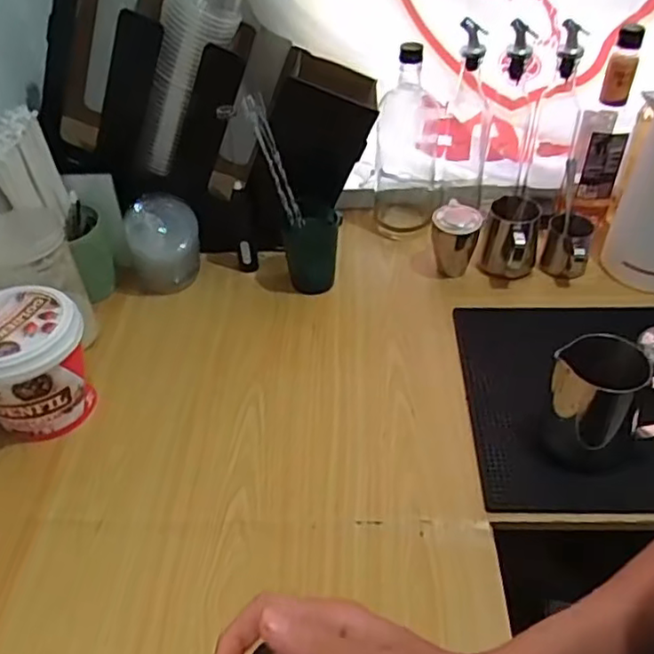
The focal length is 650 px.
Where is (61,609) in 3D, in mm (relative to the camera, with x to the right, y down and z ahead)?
(-237, 252, 579)

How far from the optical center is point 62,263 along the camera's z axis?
75.4cm

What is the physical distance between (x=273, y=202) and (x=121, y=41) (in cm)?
25.9

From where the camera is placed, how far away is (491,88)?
33.52 inches

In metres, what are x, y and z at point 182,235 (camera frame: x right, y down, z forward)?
(-0.201, -0.127, 0.900)

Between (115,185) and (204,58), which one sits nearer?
(204,58)

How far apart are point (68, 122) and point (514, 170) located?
2.120ft

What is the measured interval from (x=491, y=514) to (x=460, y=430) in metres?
0.099

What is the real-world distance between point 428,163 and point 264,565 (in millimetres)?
624

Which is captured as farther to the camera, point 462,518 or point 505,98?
point 505,98

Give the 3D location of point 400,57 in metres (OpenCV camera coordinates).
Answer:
(0.091, -0.336, 0.806)

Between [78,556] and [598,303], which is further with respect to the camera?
[598,303]

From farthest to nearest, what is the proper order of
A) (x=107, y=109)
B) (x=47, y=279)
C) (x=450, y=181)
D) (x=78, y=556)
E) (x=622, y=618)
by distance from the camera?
(x=450, y=181), (x=107, y=109), (x=47, y=279), (x=78, y=556), (x=622, y=618)

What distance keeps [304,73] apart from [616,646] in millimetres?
734

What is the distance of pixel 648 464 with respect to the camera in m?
0.649

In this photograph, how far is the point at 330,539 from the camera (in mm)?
620

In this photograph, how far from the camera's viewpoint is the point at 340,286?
0.876 meters

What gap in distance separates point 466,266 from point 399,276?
9.3 cm

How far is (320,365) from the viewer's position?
0.785 metres

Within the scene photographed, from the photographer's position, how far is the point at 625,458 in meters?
0.654

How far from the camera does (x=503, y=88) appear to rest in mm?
846

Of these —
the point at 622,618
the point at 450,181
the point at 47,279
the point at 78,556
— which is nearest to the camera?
the point at 622,618

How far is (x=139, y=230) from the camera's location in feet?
2.858
